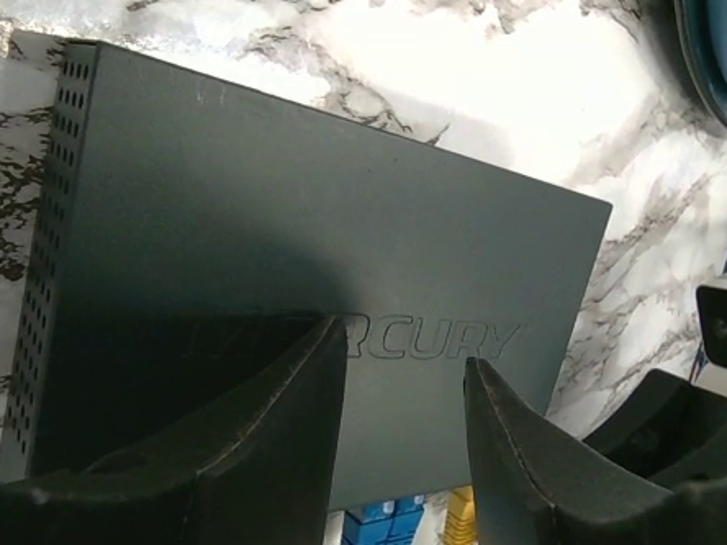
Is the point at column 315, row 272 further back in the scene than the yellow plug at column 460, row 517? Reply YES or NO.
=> NO
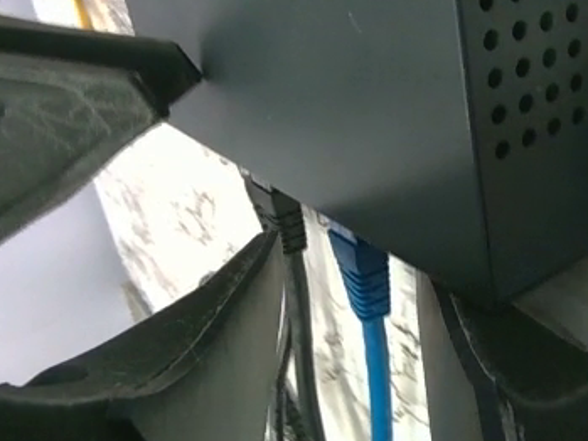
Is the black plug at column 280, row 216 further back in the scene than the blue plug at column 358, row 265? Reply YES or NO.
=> YES
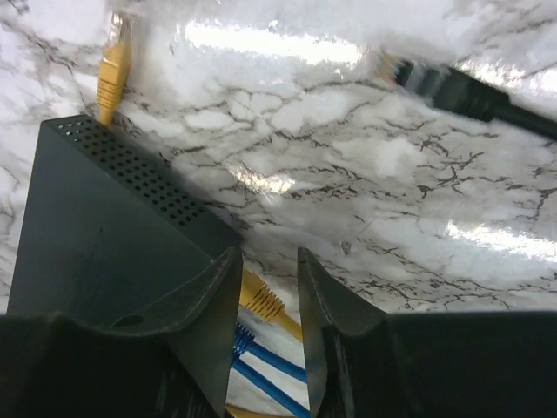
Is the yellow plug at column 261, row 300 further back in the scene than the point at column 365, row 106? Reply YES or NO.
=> YES
